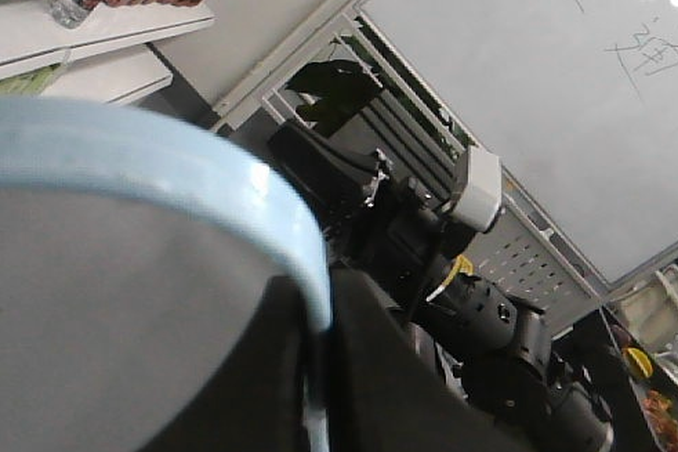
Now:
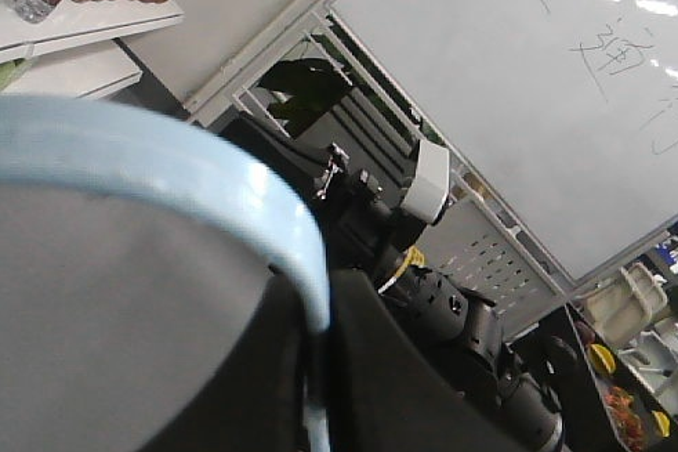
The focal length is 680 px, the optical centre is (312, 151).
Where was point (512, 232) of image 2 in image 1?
[545, 235]
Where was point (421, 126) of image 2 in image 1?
[451, 127]
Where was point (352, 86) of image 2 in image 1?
[382, 88]
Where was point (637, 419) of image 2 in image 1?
[675, 424]
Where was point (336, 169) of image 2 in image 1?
[382, 176]
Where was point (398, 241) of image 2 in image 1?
[447, 249]
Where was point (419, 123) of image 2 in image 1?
[448, 124]
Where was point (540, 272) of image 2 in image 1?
[574, 275]
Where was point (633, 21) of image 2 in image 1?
[670, 20]
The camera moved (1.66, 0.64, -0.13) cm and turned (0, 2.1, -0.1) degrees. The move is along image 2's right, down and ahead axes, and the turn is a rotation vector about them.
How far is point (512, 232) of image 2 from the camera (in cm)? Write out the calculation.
Match in image 1: (545, 235)
Lens distortion: small
Without the rotation = (545, 235) rotated by (0, -2.1, 0.1) degrees = (517, 234)
Parallax in x = 517 - 512 = 5 px, too small to triangulate
Depth by eye ≈ 210.4 cm
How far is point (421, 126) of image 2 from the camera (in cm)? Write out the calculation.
Match in image 1: (451, 127)
Lens distortion: small
Without the rotation = (451, 127) rotated by (0, -2.1, 0.1) degrees = (425, 127)
Parallax in x = 425 - 421 = 4 px, too small to triangulate
Depth by eye ≈ 208.0 cm
